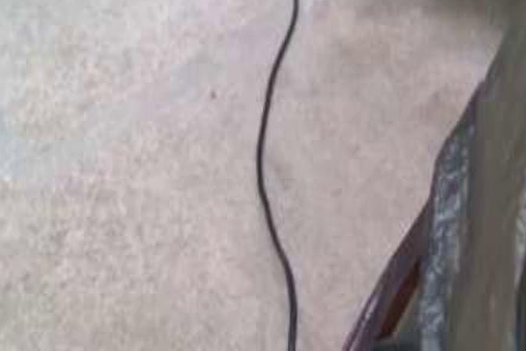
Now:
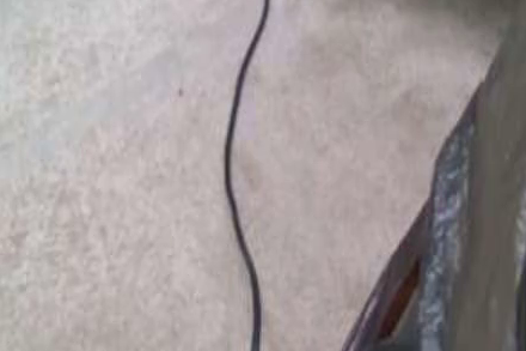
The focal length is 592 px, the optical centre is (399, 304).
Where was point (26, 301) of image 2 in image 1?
[67, 297]
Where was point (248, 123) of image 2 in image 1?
[279, 125]
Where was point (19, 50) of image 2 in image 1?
[57, 56]
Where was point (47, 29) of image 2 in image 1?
[83, 35]
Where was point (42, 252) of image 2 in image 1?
[81, 250]
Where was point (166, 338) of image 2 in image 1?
[202, 333]
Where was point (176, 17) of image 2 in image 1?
[207, 22]
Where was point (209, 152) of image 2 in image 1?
[242, 153]
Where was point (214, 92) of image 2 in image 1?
[246, 95]
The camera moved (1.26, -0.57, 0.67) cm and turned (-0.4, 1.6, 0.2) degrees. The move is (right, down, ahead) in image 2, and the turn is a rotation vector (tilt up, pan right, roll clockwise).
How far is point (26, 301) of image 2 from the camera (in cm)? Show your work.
In image 1: (67, 297)
Lens distortion: small
With the camera's turn undone = (67, 297) rotated by (0.4, -1.6, -0.2) degrees = (45, 294)
Disparity in x = 45 - 26 = 19 px
Pixels from centre = 45 - 399 = -354 px
Depth = (focal length · move right - pixels from centre · move ahead) / disparity = (592 · 1.26 - (-354) · 0.67) / 19 = (745.92 - (-237.18)) / 19 = 983.1 / 19 = 51.7 cm
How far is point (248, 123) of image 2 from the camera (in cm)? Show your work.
In image 1: (279, 125)
Lens distortion: small, but non-square pixels can throw off triangulation
Estimated depth ≈ 64.8 cm
